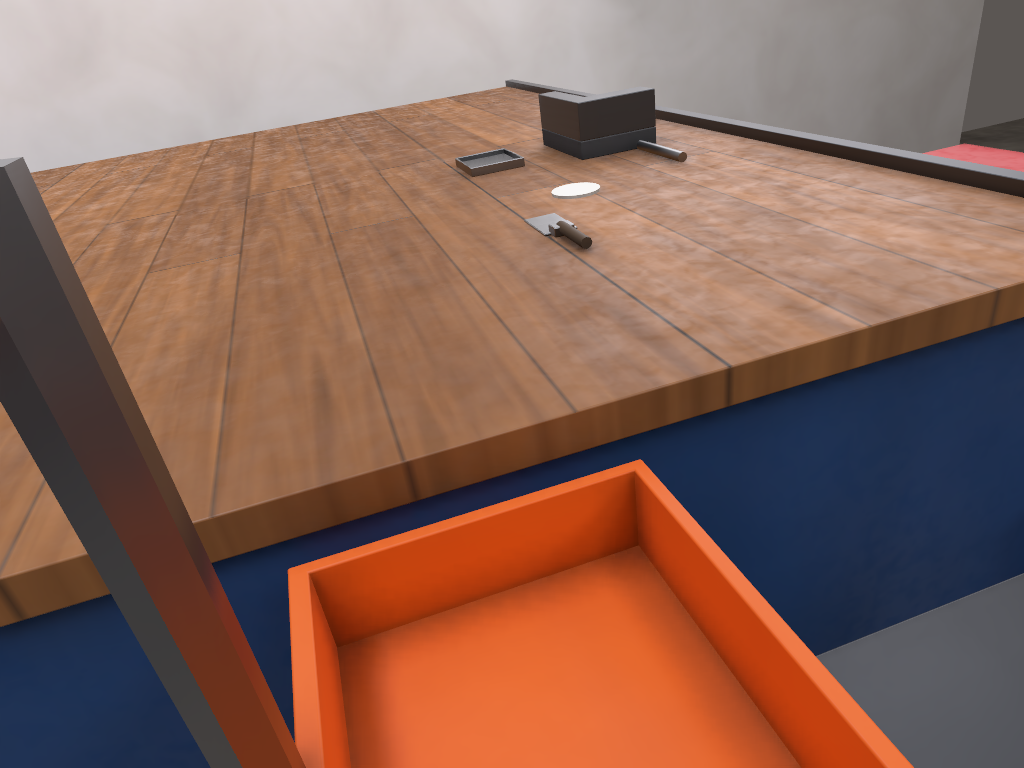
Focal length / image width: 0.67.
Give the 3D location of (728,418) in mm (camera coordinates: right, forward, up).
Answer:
(197, 632, -31)

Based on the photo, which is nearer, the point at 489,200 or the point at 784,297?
the point at 784,297

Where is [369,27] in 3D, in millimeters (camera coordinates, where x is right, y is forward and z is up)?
(-547, 2657, 1368)

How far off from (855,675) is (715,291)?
15.25 inches

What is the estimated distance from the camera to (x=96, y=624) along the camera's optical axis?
1.723 feet

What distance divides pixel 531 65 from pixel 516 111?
102.7 centimetres

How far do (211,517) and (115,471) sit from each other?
27.7cm

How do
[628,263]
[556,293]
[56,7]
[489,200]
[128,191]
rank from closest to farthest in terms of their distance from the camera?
[556,293] → [628,263] → [489,200] → [128,191] → [56,7]

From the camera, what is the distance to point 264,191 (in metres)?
1.492

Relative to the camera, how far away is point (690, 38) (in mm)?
3054

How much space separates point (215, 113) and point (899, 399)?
2.665 meters

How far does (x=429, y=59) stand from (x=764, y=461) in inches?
101.33

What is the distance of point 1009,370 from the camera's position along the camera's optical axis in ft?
2.374

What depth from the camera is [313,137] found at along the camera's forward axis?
212.1cm

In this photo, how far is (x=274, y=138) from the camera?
7.288ft

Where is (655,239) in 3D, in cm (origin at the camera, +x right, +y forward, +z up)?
(18.3, 88.4, 18.4)

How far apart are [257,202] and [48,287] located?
1297 mm

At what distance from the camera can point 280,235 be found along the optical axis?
45.32 inches

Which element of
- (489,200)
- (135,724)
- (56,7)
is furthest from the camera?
(56,7)

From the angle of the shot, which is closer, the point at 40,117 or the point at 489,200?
the point at 489,200

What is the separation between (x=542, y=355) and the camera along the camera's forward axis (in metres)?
0.644

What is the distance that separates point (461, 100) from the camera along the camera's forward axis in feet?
7.993

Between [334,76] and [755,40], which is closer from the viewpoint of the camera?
[334,76]
